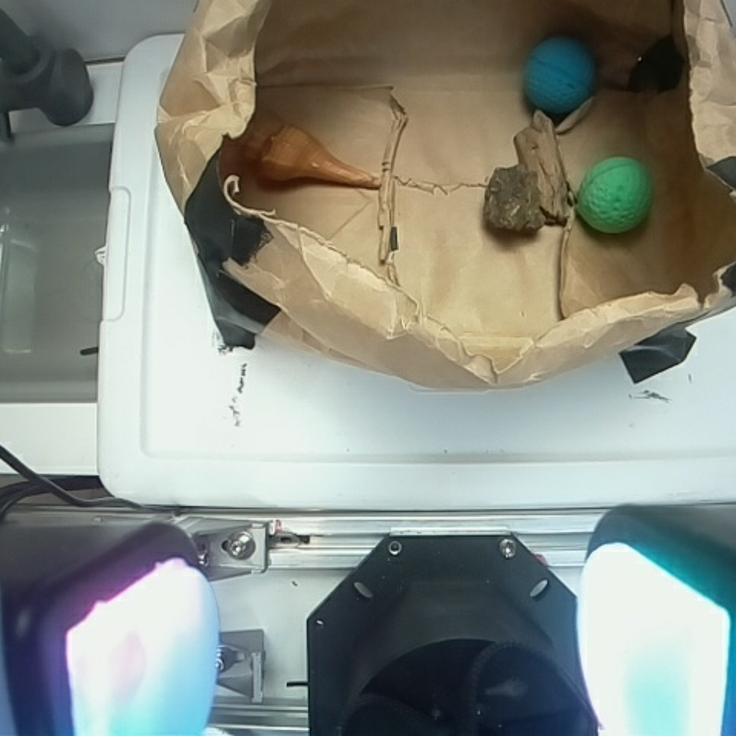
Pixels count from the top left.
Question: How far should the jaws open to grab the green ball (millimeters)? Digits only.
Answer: 38

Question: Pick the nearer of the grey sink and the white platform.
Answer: white platform

